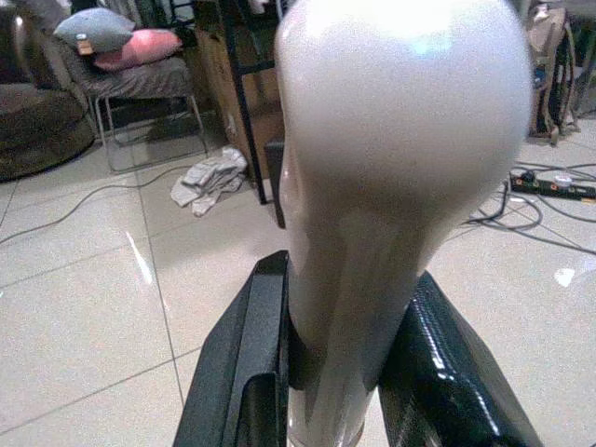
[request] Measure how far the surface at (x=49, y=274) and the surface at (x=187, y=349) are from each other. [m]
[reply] 0.549
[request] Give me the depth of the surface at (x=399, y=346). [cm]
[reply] 6.5
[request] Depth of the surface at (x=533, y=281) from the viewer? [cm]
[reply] 88.6
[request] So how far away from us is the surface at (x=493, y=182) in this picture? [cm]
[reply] 6.3
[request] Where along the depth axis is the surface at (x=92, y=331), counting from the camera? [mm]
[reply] 906
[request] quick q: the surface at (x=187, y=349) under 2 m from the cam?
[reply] Yep.
